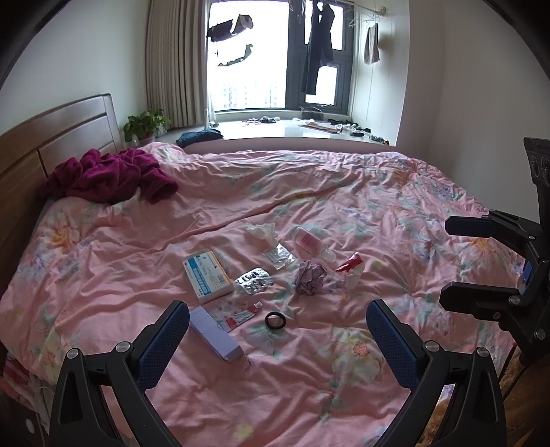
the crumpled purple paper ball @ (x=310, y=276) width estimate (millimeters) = 53
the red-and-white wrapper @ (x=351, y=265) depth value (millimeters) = 405
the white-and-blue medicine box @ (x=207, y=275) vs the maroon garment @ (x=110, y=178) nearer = white-and-blue medicine box
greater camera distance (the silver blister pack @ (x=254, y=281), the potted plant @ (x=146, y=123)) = potted plant
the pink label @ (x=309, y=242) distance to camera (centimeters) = 48.1
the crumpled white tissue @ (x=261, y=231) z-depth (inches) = 20.2
